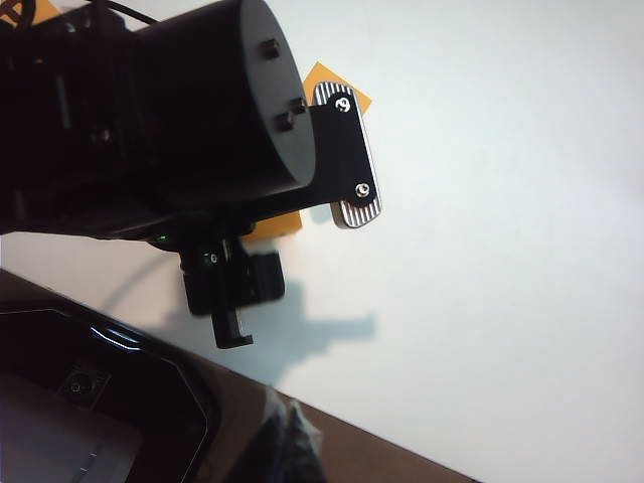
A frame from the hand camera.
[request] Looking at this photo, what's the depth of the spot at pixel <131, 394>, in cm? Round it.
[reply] 96 cm.
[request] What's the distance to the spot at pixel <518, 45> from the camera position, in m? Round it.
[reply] 0.43 m.
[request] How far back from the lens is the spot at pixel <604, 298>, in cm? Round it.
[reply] 43 cm.
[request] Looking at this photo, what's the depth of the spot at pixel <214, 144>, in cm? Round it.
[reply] 12 cm.
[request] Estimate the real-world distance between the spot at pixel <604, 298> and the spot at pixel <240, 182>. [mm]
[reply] 416 mm.
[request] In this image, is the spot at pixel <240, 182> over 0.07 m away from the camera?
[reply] Yes.
